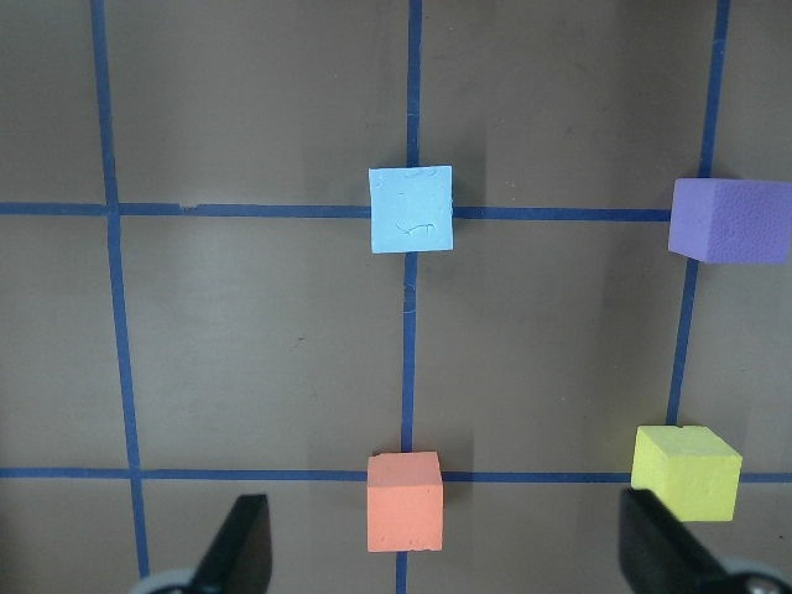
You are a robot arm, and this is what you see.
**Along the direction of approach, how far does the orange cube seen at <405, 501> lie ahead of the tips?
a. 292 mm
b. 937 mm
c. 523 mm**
a. 292 mm

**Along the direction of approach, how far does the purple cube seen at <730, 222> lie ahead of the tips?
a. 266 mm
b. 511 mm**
a. 266 mm

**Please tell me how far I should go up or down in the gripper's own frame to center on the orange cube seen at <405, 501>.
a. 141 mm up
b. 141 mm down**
b. 141 mm down

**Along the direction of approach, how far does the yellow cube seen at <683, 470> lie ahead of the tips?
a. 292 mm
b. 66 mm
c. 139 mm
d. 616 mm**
a. 292 mm

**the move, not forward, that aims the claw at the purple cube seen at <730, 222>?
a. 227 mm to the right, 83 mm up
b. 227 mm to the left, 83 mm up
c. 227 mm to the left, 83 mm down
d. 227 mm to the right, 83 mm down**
a. 227 mm to the right, 83 mm up

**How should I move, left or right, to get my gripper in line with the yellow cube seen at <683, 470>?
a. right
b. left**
a. right

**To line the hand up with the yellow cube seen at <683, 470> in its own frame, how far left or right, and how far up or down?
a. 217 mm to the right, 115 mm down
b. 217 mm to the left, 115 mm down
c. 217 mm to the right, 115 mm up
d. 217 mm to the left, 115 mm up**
a. 217 mm to the right, 115 mm down

